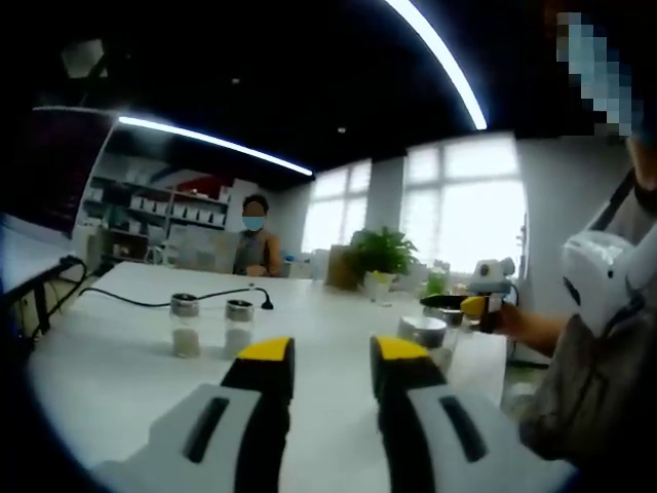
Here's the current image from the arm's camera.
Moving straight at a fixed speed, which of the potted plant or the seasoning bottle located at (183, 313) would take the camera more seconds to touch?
the potted plant

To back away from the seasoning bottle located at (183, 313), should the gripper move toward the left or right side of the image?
right

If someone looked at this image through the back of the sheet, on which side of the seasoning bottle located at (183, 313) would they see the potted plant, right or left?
left

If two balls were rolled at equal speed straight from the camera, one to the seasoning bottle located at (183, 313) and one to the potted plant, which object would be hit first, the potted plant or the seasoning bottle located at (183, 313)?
the seasoning bottle

